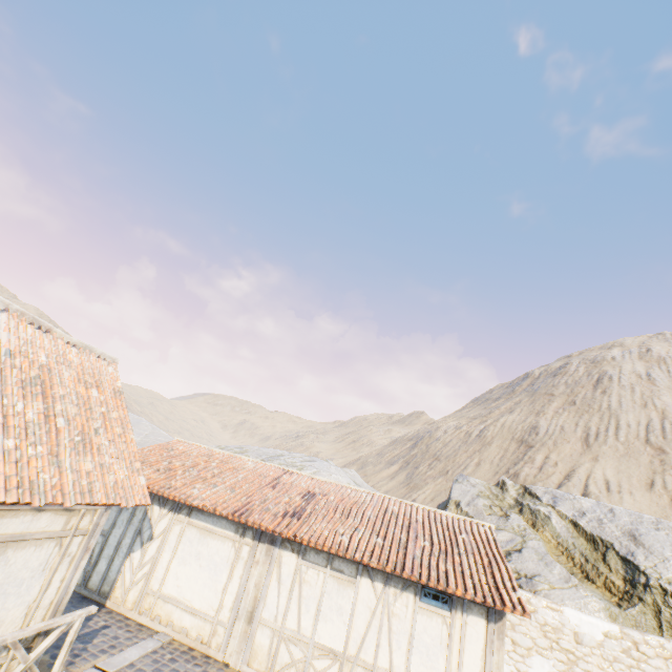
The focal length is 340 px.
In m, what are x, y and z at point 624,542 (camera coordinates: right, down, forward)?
(11.46, 8.20, 13.36)

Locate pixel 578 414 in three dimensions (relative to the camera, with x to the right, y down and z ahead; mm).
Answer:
(34643, 11197, 48094)

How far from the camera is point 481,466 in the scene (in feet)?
147

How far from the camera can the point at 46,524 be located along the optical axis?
5637mm

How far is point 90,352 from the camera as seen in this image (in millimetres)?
8852

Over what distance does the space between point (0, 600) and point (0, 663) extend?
3.52 feet

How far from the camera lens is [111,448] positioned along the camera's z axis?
755cm

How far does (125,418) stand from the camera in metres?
8.63

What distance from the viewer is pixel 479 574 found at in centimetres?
782

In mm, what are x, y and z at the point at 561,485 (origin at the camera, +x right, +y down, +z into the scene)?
(23000, 15280, 34312)

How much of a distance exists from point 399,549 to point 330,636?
2484 millimetres

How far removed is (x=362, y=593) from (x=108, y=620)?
644 centimetres

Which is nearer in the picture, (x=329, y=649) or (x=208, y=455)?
(x=329, y=649)

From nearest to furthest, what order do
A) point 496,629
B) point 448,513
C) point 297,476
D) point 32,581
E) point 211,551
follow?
point 32,581 < point 496,629 < point 211,551 < point 448,513 < point 297,476

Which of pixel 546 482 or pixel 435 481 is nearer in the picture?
pixel 546 482

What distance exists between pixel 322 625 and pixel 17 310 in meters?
9.89

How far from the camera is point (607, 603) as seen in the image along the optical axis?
11.1 metres

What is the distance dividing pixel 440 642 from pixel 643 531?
39.8 ft

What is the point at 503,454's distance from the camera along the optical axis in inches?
1805

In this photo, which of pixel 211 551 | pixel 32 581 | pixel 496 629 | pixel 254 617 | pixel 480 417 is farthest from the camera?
pixel 480 417

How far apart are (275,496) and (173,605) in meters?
3.54

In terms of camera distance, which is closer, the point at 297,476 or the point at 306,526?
the point at 306,526

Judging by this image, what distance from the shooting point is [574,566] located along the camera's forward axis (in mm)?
13547
